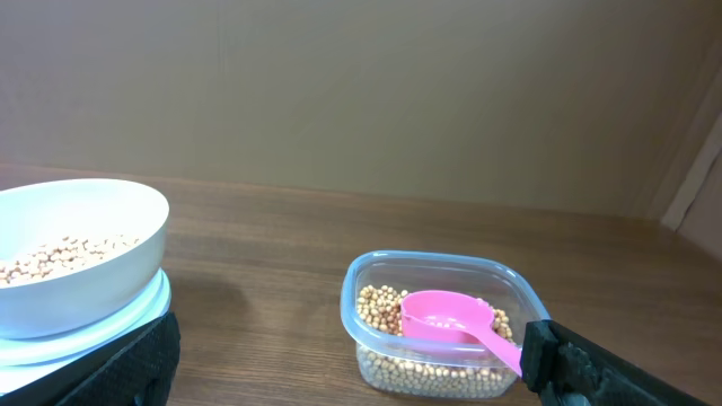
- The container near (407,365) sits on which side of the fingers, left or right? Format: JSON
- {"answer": "right"}
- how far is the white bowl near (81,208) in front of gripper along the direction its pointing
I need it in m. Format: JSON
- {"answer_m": 0.248}
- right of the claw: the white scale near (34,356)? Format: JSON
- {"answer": false}
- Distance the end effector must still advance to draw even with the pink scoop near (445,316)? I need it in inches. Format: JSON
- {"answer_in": 7.0}
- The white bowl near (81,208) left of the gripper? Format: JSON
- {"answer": true}
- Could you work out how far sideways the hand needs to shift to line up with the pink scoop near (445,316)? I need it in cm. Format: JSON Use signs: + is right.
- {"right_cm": 7.5}
